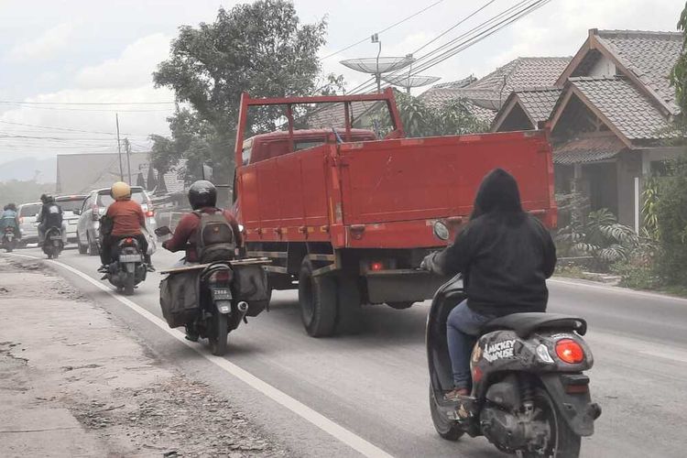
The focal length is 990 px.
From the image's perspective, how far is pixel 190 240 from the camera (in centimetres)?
1013

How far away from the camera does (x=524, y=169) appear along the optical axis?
400 inches

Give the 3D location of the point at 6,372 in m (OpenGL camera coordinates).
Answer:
(-3.16, -1.35, -9.34)

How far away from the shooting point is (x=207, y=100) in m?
38.0

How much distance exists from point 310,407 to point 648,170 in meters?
19.9

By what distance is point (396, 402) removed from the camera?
7.37 meters

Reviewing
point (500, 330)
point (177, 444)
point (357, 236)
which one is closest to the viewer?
point (500, 330)

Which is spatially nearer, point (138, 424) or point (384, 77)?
point (138, 424)

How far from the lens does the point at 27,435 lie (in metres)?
6.65

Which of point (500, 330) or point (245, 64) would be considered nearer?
point (500, 330)

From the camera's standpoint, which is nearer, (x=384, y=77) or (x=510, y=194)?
(x=510, y=194)

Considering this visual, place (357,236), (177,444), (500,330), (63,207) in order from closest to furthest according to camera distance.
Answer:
(500,330)
(177,444)
(357,236)
(63,207)

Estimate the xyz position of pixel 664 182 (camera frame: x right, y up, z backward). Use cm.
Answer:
(541, 78, -1675)

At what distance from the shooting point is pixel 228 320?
996 centimetres

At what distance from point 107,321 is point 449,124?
21.7 m

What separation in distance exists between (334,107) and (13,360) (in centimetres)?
1574

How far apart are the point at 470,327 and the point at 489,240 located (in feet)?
1.67

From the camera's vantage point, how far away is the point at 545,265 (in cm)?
557

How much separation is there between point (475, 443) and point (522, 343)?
139cm

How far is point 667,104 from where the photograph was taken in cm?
2555

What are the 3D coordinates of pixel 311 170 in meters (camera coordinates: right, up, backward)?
(-0.33, 0.60, -10.25)

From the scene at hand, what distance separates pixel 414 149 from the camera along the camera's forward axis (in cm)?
977

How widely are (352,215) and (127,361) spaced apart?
2599 mm
